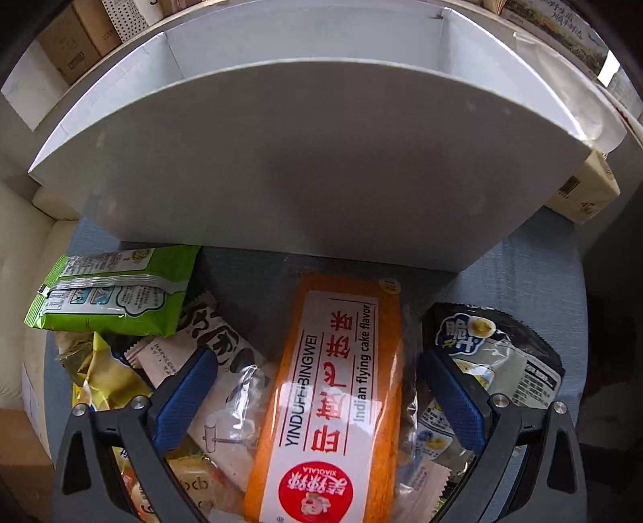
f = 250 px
Which is more close to camera, pixel [194, 385] or pixel [221, 358]?
=> pixel [194, 385]
Distance between pixel [194, 385] and pixel [260, 434] please
In cm, please. Just the number.
=> 3.3
Estimate the real-world distance between pixel [338, 114] and pixel [341, 273]. In cm, please. Just the number.
=> 10.3
Check whether pixel [338, 114] lies at a greater depth than pixel [246, 205]. True or false?
=> False
So which is further, pixel [260, 434] or pixel [341, 273]?
=> pixel [341, 273]
Pixel [270, 481] is how far from the camera, in cm? Just the number.
=> 6.5
